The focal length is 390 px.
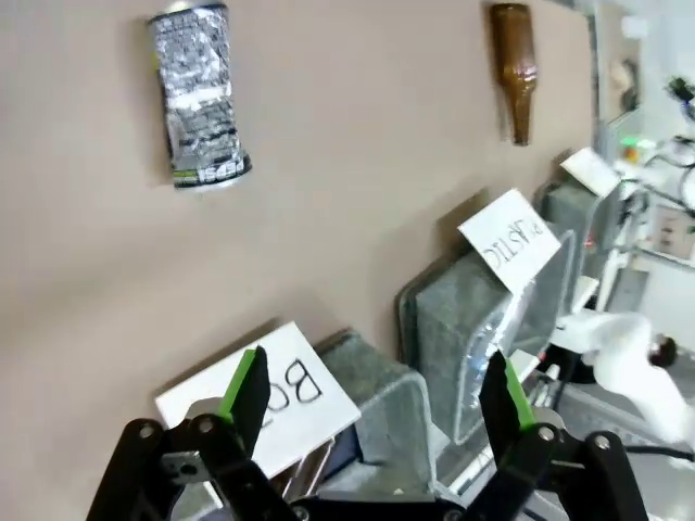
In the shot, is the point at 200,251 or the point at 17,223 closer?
the point at 17,223

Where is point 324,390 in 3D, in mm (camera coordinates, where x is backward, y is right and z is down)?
(-297, -11, 94)

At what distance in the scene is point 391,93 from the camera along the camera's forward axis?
35.0 cm

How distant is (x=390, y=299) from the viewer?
1.424 feet

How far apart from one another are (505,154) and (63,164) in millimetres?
528

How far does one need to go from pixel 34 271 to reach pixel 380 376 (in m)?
0.277

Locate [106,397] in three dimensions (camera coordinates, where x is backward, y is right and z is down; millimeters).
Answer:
(-239, -166, 92)

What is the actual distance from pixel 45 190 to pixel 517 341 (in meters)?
0.684

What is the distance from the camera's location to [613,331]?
75.0 cm

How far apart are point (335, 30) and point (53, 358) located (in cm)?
32.6

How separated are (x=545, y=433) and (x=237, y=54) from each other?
28.2cm

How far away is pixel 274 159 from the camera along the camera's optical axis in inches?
11.57

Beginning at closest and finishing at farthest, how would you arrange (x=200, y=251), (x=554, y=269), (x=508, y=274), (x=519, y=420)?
(x=519, y=420) → (x=200, y=251) → (x=508, y=274) → (x=554, y=269)

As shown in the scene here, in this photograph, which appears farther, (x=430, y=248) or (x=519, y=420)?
(x=430, y=248)

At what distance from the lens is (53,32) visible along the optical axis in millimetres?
158

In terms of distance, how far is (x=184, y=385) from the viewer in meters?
0.266

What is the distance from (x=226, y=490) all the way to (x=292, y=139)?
27.1cm

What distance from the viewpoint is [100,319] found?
22.8cm

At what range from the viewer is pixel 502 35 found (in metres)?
0.411

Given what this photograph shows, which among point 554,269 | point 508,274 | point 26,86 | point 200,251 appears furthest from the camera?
point 554,269

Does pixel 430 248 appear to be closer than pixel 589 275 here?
Yes

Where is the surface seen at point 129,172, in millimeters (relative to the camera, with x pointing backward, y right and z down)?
(-224, -135, -62)

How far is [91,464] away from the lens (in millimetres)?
235
